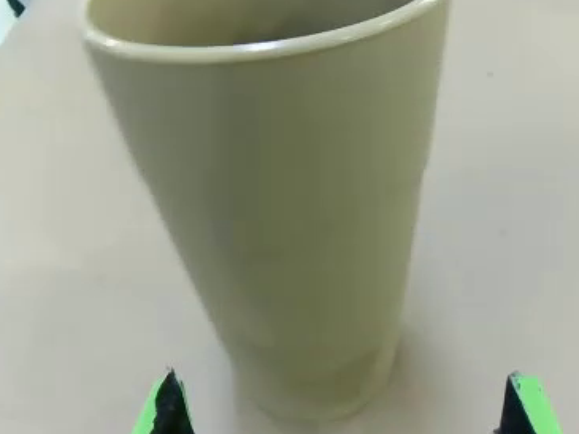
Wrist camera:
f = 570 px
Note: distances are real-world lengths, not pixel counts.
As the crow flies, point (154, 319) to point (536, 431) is 18.4 centimeters.
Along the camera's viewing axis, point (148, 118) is 11.2 centimeters out.
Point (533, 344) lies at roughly 21.9 centimeters from the camera.
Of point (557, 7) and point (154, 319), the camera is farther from point (557, 7).
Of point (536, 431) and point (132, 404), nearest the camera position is point (536, 431).
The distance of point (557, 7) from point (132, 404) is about 44.5 centimeters.
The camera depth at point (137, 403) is 22.2 centimeters.
